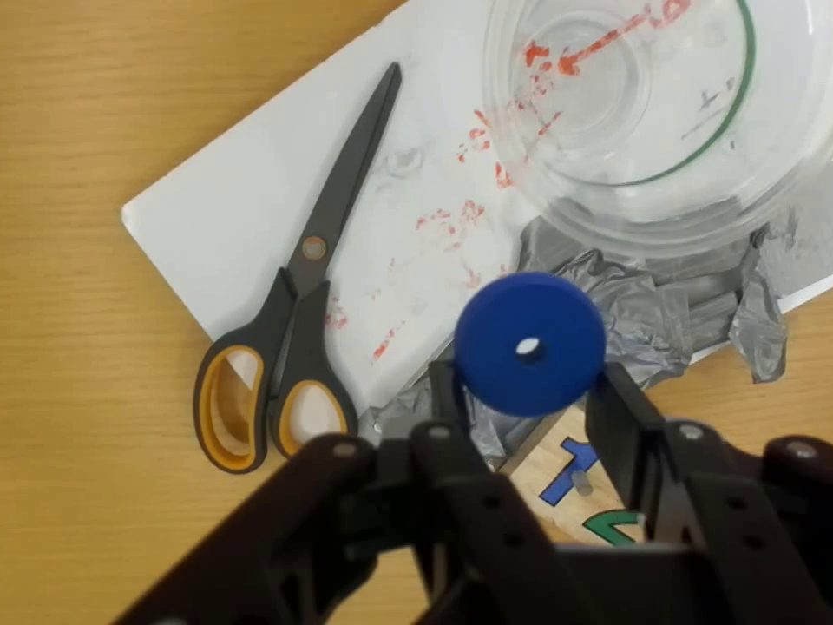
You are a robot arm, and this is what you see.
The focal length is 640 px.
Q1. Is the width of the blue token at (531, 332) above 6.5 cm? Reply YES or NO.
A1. NO

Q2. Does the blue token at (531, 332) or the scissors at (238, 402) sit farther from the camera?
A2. the scissors

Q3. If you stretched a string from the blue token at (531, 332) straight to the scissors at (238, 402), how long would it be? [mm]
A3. 195 mm

